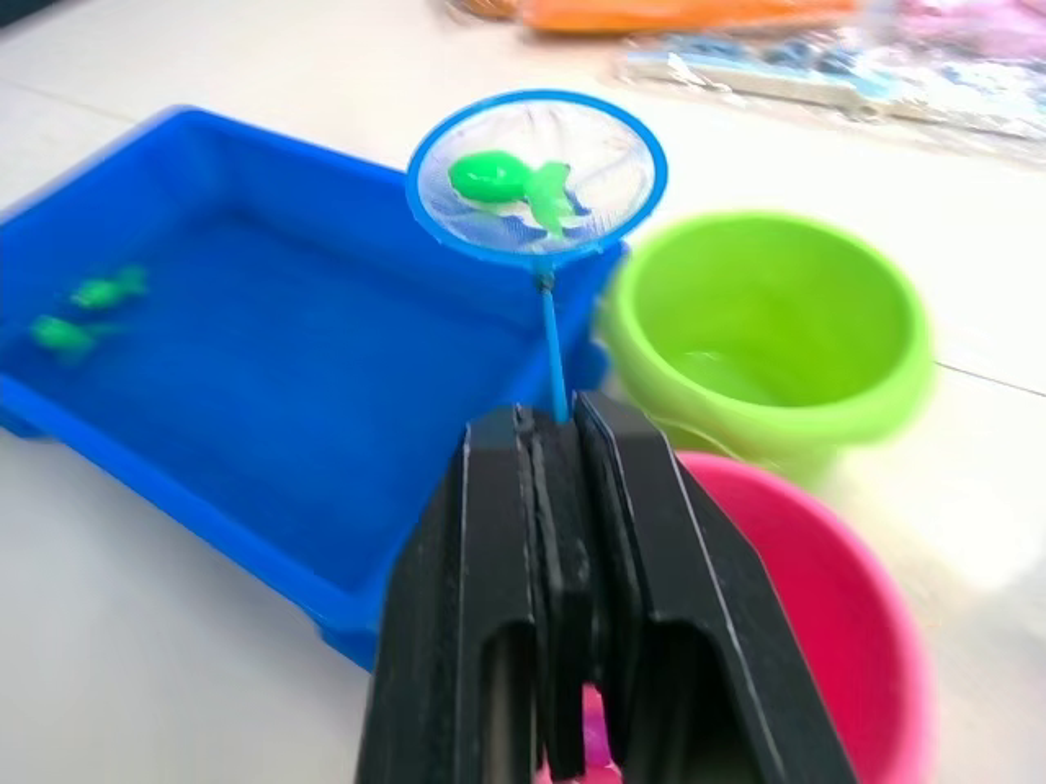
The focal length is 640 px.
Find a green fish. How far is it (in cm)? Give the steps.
Pixel: (487, 178)
Endpoints: (461, 158), (571, 204)
Span in pixels = sqrt((571 - 461)**2 + (204 - 158)**2) = 119 px
Real span ~ 3.5 cm
Distance = focal length * real span / span in pixels = 640 * 3.5 / 119 = 18.8 cm
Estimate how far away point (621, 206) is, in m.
0.185
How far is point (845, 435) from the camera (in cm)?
20.8
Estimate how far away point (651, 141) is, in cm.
19.0
